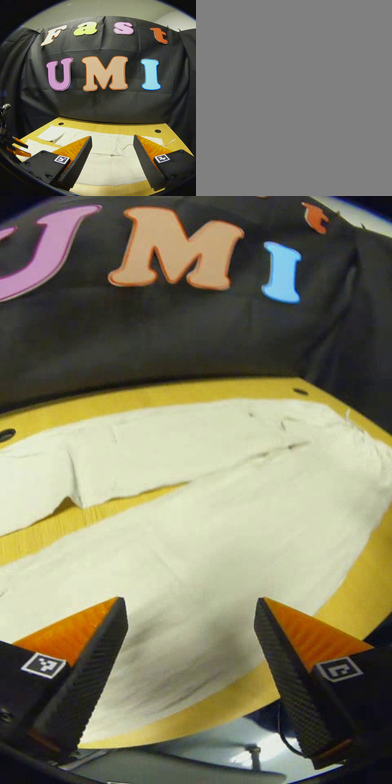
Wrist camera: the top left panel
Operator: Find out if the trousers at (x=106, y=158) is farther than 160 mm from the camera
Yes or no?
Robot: yes
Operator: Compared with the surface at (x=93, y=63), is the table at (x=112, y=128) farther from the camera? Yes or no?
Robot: yes
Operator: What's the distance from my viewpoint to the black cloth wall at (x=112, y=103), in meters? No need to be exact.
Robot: 0.62 m
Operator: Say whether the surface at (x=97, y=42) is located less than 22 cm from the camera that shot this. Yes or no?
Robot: no
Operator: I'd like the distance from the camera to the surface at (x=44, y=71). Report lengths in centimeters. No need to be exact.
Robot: 62 cm
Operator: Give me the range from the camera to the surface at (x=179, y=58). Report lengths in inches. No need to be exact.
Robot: 17 in
